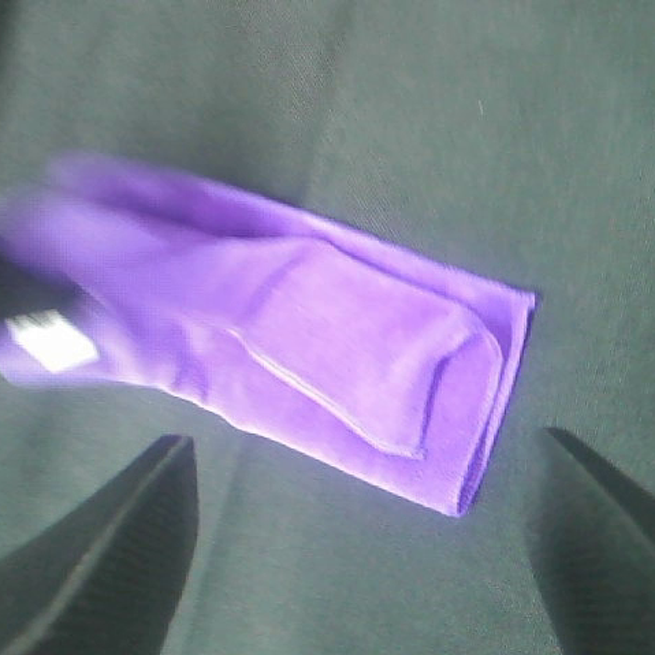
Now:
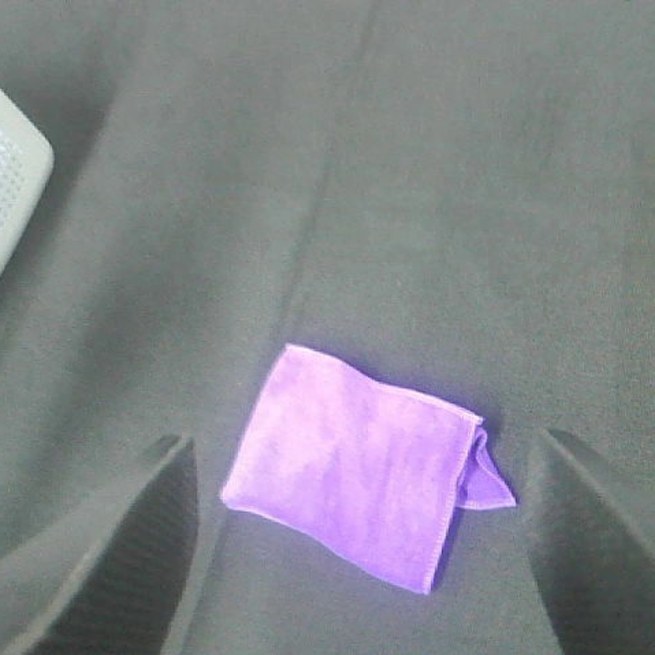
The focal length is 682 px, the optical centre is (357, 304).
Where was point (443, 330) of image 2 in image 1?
[550, 183]
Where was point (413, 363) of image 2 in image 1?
[500, 235]
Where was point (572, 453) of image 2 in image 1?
on the gripper
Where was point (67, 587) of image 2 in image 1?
on the gripper
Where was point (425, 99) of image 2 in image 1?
out of view
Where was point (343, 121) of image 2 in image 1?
out of view
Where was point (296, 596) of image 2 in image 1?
[332, 544]
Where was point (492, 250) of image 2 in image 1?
[642, 46]
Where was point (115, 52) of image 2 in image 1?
out of view
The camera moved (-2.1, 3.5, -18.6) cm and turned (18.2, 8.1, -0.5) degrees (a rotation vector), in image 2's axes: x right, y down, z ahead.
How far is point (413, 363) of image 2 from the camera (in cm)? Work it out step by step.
In image 1: (500, 235)
Lens distortion: small
With the camera's turn undone = (500, 235) rotated by (-18.2, -8.1, 0.5) degrees = (402, 455)
Shift in y = 455 - 363 = 92 px
Pixels from centre = 455 - 304 = 151 px
Depth = (focal length * move down - pixels from centre * move ahead) / shift = (682 * 3.5 - 151 * (-18.6)) / 92 = (2387 - (-2808.6)) / 92 = 5195.6 / 92 = 56.5 cm
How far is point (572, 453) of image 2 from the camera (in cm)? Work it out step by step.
In image 1: it moves with the camera, so can't triangulate
Depth by eye ≈ 10.6 cm
